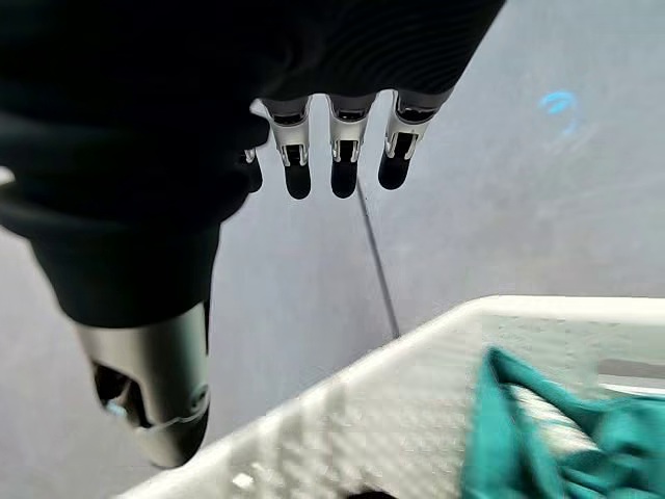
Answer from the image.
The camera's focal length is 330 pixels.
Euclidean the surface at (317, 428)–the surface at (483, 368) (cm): 14.6
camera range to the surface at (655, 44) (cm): 29.6
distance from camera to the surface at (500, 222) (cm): 41.2
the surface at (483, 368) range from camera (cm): 25.8
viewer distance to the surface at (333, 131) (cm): 14.9
